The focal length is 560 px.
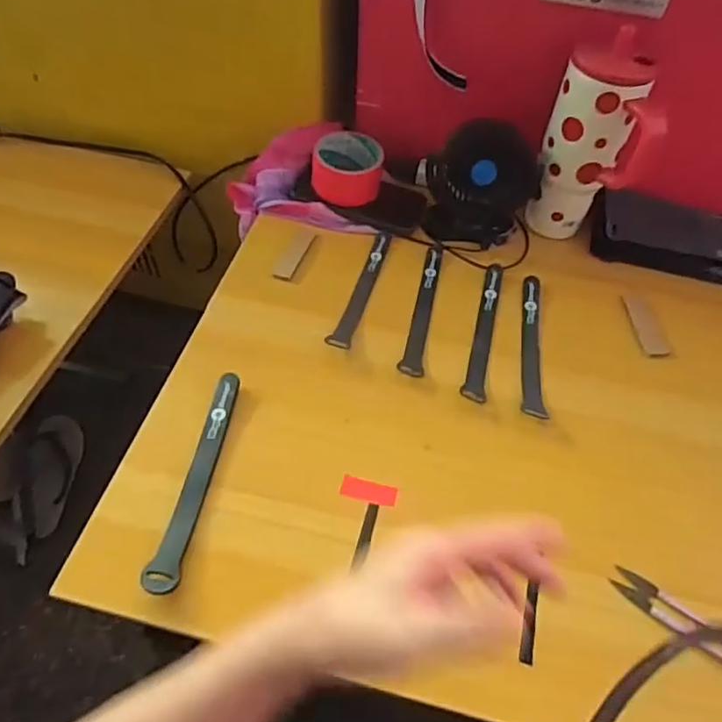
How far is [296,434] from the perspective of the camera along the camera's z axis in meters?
0.526

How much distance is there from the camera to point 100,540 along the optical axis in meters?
0.460

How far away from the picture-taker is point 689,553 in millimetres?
479

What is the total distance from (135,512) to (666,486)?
46.7 centimetres

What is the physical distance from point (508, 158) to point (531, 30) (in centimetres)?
13.3

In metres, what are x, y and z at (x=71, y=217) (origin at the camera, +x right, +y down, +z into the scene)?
(-0.426, -0.214, 0.828)

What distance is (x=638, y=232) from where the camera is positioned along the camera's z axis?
66.4 centimetres

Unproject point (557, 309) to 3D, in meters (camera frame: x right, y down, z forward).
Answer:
(0.222, -0.059, 0.628)

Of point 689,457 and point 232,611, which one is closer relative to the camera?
point 232,611

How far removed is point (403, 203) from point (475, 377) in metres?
0.263

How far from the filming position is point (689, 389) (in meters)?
0.581

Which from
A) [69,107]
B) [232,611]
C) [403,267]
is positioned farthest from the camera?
[69,107]

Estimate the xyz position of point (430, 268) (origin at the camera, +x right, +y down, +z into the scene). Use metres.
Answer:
(0.083, -0.111, 0.663)

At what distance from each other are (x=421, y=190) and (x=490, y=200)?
0.285 feet

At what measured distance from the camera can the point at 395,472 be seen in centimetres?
51.3

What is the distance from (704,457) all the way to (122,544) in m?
0.524

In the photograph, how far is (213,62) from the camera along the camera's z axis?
0.881 m

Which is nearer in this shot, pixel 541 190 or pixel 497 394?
pixel 497 394

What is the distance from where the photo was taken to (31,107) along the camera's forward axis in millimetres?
860

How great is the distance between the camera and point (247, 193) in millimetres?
754

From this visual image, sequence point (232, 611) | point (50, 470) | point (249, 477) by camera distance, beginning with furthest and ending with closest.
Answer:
point (50, 470) → point (249, 477) → point (232, 611)

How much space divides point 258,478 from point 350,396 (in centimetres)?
11.5

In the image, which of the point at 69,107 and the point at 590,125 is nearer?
the point at 590,125
